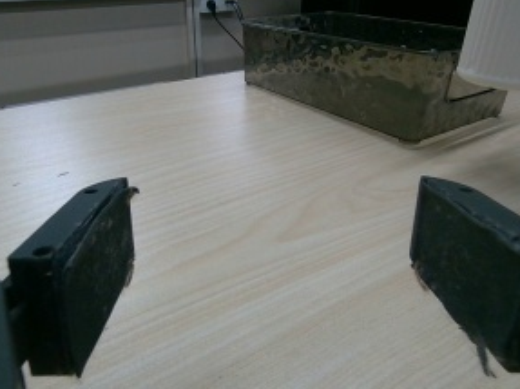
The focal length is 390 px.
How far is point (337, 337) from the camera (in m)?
0.170
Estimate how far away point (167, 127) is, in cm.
38.2
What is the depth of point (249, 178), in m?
0.293
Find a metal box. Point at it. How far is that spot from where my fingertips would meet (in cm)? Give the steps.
Where the fingertips would meet: pixel (276, 198), depth ≈ 11.4 cm
Metal box: pixel (366, 67), depth ≈ 35.0 cm
Forward = object depth − fingertip depth = 35.0 − 11.4 = 23.6 cm
Right of the fingertips ≈ 10.1 cm
Down from the fingertips ≈ -10.1 cm
Straight-line distance = √(forward² + right² + down²) = √(23.6² + 10.1² + (-10.1)²) = 27.6 cm
